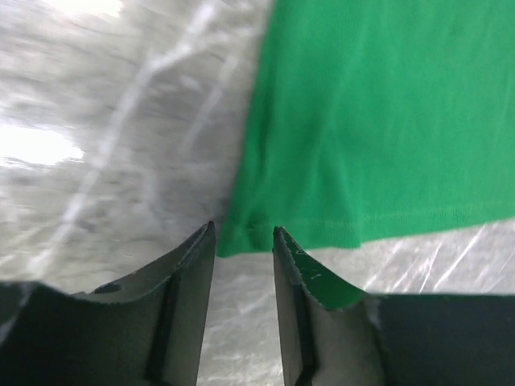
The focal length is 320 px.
Q: Which way should the green cloth seen at column 380, row 134 be pushed to move it toward the nearest side edge of the photo, left or right?
A: right
Q: If the green cloth seen at column 380, row 134 gets towed away from the middle of the image, which side goes first, left or right?
A: right
